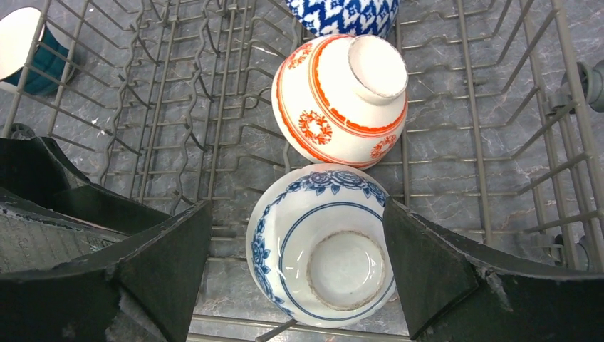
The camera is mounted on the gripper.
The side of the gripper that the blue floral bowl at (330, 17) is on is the right.
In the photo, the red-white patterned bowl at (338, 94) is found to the right of the gripper.
